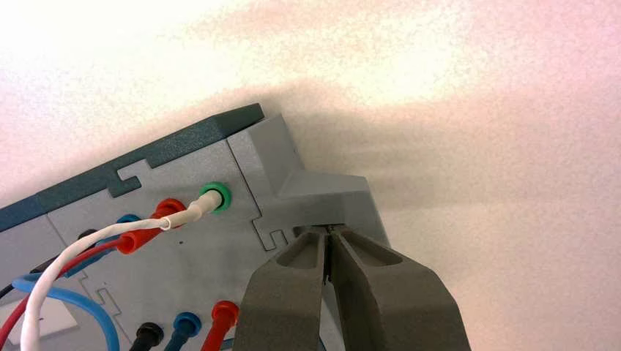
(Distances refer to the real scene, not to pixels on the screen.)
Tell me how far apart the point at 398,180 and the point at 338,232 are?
112 millimetres

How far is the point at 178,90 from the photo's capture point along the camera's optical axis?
0.700ft

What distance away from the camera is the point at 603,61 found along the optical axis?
7.28 inches

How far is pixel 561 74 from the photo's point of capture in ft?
0.62

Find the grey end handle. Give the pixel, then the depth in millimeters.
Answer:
[329, 194], 134 millimeters

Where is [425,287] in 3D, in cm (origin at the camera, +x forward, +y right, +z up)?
(7.5, 2.8, -2.8)

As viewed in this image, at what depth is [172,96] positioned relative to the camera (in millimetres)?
215

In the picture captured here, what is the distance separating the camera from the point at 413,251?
23.0cm

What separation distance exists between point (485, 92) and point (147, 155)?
0.645 ft

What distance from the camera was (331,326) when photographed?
0.495ft

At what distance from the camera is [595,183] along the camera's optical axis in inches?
8.05

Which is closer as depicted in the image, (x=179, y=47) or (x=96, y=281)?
(x=96, y=281)

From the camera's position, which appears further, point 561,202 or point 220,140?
point 561,202

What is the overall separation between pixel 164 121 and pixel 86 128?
0.06 metres

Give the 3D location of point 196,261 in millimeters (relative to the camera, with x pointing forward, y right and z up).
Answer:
(149, -54, -42)

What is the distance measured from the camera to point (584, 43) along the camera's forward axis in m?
0.18

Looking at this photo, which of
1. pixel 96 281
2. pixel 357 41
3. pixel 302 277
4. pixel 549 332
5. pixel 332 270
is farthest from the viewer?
pixel 549 332

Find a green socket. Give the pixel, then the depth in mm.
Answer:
[226, 196], 136 mm

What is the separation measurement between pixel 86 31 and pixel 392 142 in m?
0.22
